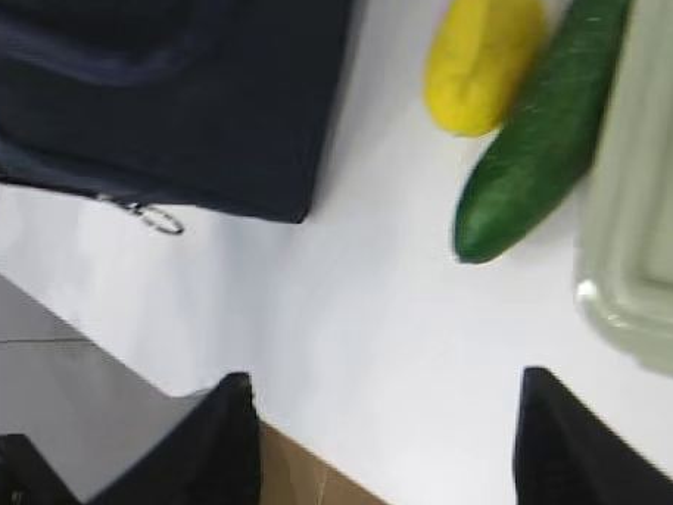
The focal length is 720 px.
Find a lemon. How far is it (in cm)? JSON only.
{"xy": [494, 30], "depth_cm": 29.5}
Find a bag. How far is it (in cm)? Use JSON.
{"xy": [130, 74], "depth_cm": 30.7}
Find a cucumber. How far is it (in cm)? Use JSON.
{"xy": [542, 150], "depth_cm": 27.6}
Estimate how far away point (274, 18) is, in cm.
35.5
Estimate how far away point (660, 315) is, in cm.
21.7
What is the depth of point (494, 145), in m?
0.294
